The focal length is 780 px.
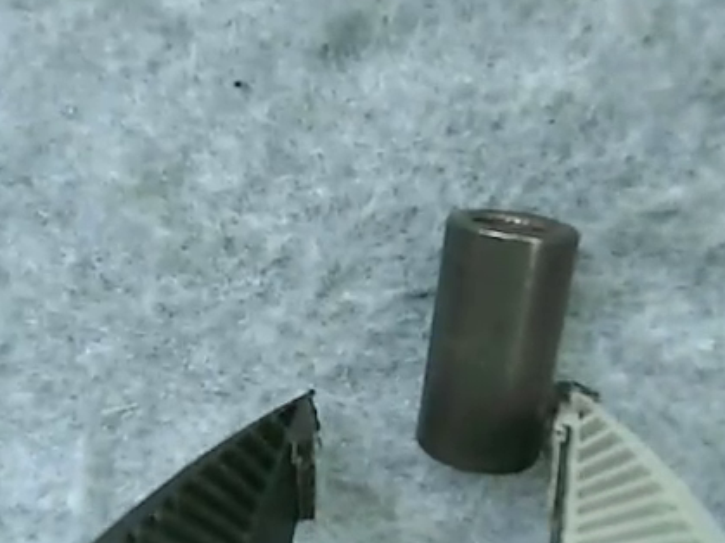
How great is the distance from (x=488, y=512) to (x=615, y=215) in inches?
2.41

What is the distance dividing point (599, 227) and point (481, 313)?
0.096 ft

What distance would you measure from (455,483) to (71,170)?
0.093 m

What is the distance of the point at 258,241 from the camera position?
0.468ft

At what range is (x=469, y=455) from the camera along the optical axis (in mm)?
126

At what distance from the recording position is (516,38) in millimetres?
129

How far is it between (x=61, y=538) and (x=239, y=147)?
9.3cm

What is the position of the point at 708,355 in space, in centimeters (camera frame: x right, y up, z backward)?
(6.0, -1.5, -13.8)

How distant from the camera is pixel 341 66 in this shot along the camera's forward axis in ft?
0.438

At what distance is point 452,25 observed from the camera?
13.0cm

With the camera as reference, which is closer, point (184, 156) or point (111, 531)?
point (111, 531)

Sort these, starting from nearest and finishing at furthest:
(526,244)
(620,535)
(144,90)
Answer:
(620,535) < (526,244) < (144,90)

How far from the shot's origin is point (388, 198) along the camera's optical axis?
138 mm

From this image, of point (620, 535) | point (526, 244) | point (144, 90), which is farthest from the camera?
point (144, 90)

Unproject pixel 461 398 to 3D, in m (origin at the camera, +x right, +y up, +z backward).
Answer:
(0.016, -0.020, -0.125)

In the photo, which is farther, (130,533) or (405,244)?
(405,244)

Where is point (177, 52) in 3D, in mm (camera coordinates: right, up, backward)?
(-32, 38, -136)

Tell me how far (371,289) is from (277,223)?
21 millimetres

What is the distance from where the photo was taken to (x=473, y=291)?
0.398 ft

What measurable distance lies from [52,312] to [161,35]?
0.057 m

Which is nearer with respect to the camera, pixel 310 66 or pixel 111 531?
pixel 111 531

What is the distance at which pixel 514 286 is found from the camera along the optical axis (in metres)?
0.119

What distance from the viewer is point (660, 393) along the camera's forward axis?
0.461 ft
